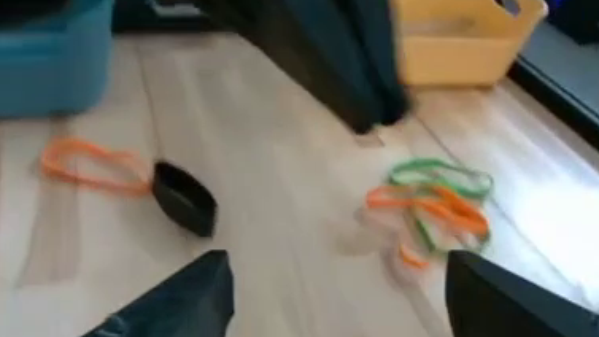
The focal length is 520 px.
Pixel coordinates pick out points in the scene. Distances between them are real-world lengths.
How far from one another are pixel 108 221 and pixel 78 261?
3.2cm

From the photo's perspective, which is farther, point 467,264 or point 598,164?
point 598,164

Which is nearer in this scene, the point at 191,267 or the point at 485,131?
the point at 191,267

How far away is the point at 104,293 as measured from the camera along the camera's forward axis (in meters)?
0.26

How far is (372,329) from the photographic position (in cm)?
26.4

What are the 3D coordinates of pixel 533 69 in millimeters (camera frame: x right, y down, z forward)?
(225, -96, 502)

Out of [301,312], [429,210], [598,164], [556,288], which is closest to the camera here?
[301,312]

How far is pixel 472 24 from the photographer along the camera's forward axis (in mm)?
543

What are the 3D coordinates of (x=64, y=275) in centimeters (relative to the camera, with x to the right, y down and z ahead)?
(-12.1, 5.5, 26.5)

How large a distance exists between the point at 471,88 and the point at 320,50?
0.41 metres

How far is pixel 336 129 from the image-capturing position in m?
0.41

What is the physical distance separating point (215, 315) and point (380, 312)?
199 millimetres

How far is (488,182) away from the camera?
0.38 metres

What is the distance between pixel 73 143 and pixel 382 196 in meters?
0.21

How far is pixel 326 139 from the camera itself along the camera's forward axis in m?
0.39

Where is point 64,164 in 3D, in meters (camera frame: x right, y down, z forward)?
(-0.151, -0.002, 0.332)

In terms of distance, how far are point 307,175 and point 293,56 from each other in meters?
0.23

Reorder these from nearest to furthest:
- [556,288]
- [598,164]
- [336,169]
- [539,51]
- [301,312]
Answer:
[301,312] → [556,288] → [336,169] → [598,164] → [539,51]

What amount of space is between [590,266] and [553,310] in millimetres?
287

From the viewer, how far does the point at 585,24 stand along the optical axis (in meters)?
2.94

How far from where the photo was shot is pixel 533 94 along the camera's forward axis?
492 mm

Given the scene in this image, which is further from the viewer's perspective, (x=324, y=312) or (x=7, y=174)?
(x=7, y=174)

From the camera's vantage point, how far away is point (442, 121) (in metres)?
0.43
